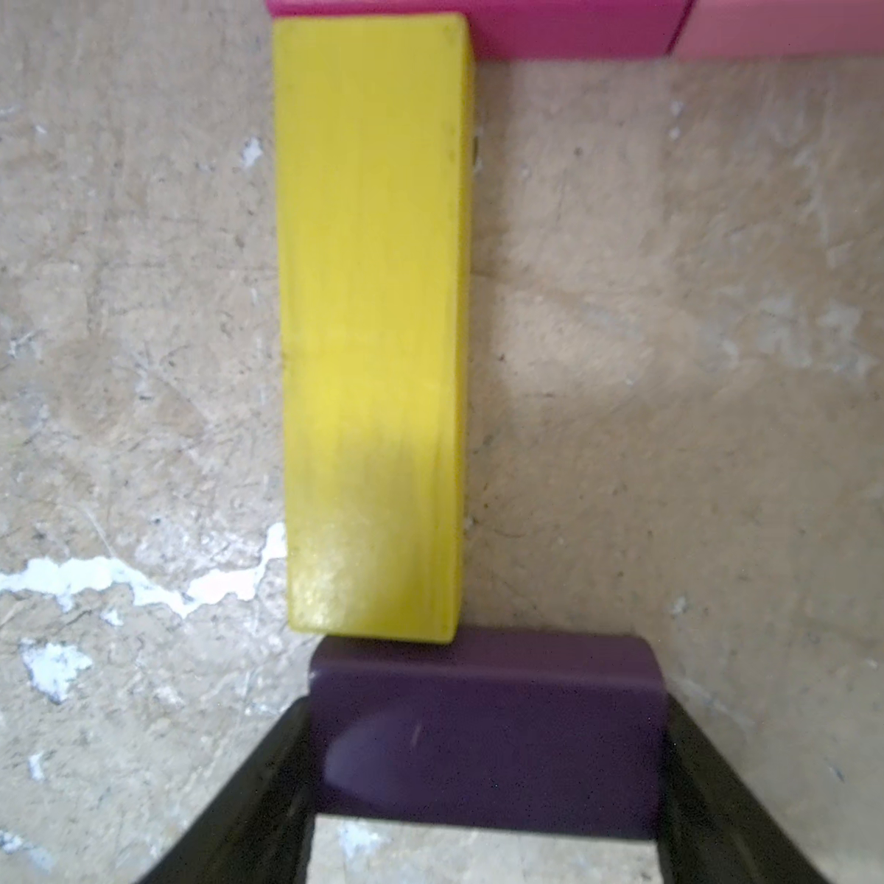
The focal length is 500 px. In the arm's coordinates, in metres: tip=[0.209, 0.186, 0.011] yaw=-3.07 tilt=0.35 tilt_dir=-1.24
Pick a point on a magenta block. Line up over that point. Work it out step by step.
Magenta block: at (571, 35)
Spot straight below the gripper: (480, 724)
Error right in the image ≈ 0.013 m
Error up in the image ≈ 0.109 m
Image right, in the arm's axes = (cos(yaw), sin(yaw)) = (cos(-3.07), sin(-3.07)) = (-0.997, -0.072)
Image up, in the arm's axes = (-sin(yaw), cos(yaw)) = (0.072, -0.997)
Move = error right × image right + error up × image up = 0.013 × (-0.997, -0.072) + 0.109 × (0.072, -0.997) = (-0.005, -0.110) m
Target = tip + move = (0.209, 0.186) + (-0.005, -0.110) = (0.204, 0.076) m
Distance to move = √((-0.005)² + (-0.110)²) = 0.110 m
Already lined up (within 0.02 m)? 0.110 ≥ 0.02, so no
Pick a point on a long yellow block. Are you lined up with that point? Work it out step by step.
Long yellow block: at (373, 328)
Spot straight below the gripper: (480, 724)
Error right in the image ≈ -0.016 m
Error up in the image ≈ 0.068 m
Image right, in the arm's axes = (cos(yaw), sin(yaw)) = (cos(-3.07), sin(-3.07)) = (-0.997, -0.072)
Image up, in the arm's axes = (-sin(yaw), cos(yaw)) = (0.072, -0.997)
Move = error right × image right + error up × image up = -0.016 × (-0.997, -0.072) + 0.068 × (0.072, -0.997) = (0.021, -0.067) m
Target = tip + move = (0.209, 0.186) + (0.021, -0.067) = (0.230, 0.119) m
Distance to move = √(0.021² + (-0.067)²) = 0.070 m
Lined up (within 0.02 m)? 0.070 ≥ 0.02, so no
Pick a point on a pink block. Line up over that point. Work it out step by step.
Pink block: at (883, 30)
Spot straight below the gripper: (480, 724)
Error right in the image ≈ 0.059 m
Error up in the image ≈ 0.109 m
Image right, in the arm's axes = (cos(yaw), sin(yaw)) = (cos(-3.07), sin(-3.07)) = (-0.997, -0.072)
Image up, in the arm's axes = (-sin(yaw), cos(yaw)) = (0.072, -0.997)
Move = error right × image right + error up × image up = 0.059 × (-0.997, -0.072) + 0.109 × (0.072, -0.997) = (-0.051, -0.113) m
Target = tip + move = (0.209, 0.186) + (-0.051, -0.113) = (0.158, 0.073) m
Distance to move = √((-0.051)² + (-0.113)²) = 0.124 m
Already lined up (within 0.02 m)? 0.124 ≥ 0.02, so no
